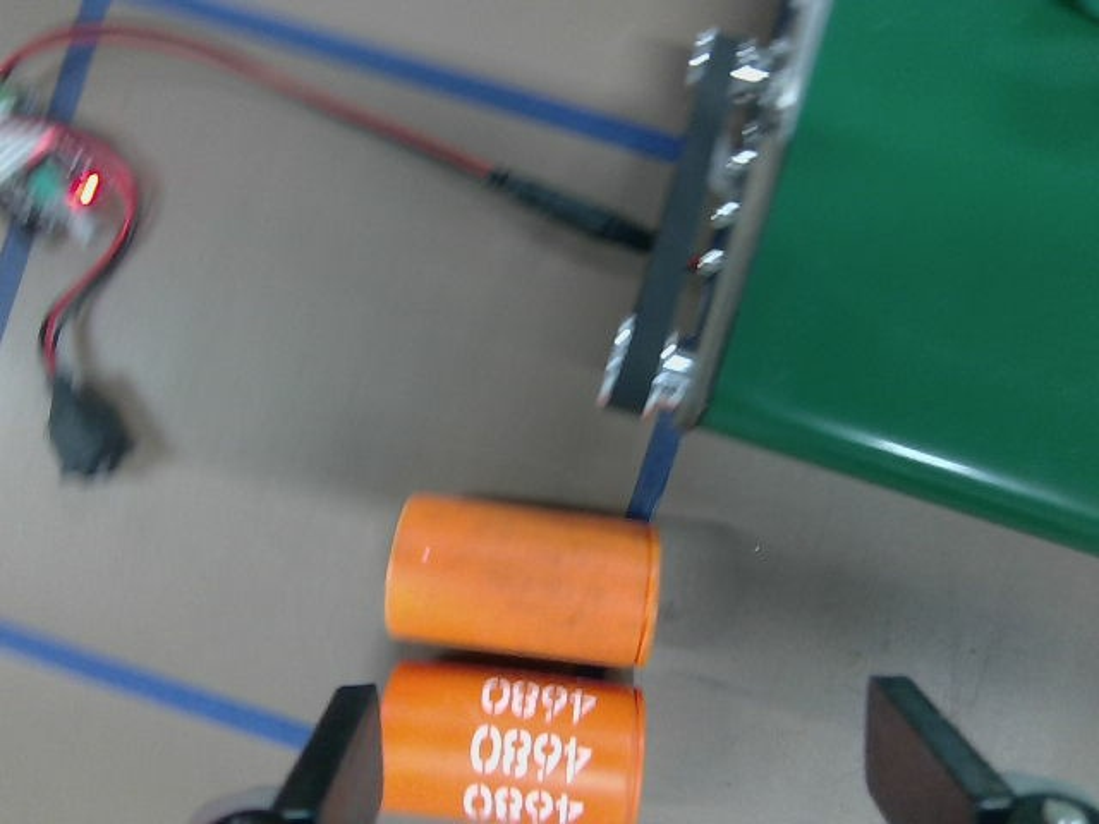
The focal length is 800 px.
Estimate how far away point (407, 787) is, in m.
0.251
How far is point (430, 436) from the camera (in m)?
0.277
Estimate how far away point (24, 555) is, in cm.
27.4
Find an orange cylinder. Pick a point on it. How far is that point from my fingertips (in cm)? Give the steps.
Where the fingertips would meet: at (615, 700), depth ≈ 16.0 cm
Orange cylinder: at (558, 584), depth ≈ 24.8 cm
Forward = object depth - fingertip depth = 24.8 - 16.0 = 8.8 cm
Right of the fingertips ≈ -1.1 cm
Down from the fingertips ≈ -0.5 cm
Straight-line distance = sqrt(forward^2 + right^2 + down^2) = sqrt(8.8^2 + (-1.1)^2 + (-0.5)^2) = 8.9 cm
